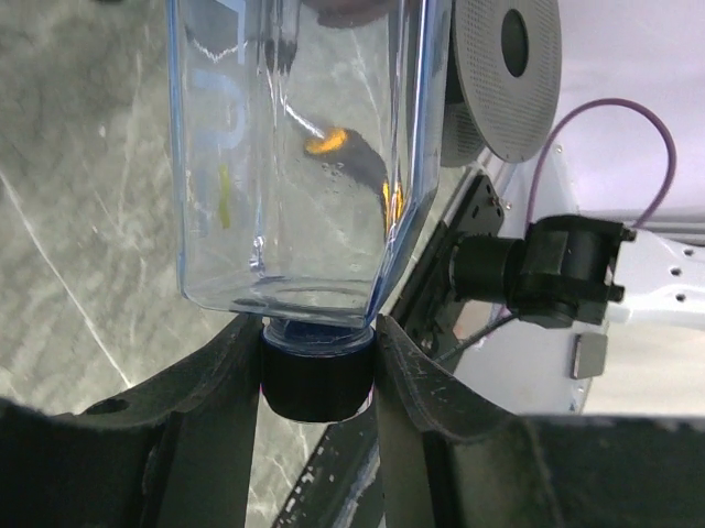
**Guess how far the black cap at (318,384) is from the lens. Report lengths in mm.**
125 mm

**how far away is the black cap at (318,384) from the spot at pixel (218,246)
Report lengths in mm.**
46 mm

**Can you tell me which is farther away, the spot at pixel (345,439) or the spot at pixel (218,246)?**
The spot at pixel (345,439)

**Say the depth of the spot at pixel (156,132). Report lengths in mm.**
251 mm

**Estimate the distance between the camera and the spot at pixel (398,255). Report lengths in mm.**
130 mm

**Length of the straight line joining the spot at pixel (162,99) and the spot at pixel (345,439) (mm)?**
279 mm

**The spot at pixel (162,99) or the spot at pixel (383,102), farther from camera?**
The spot at pixel (162,99)

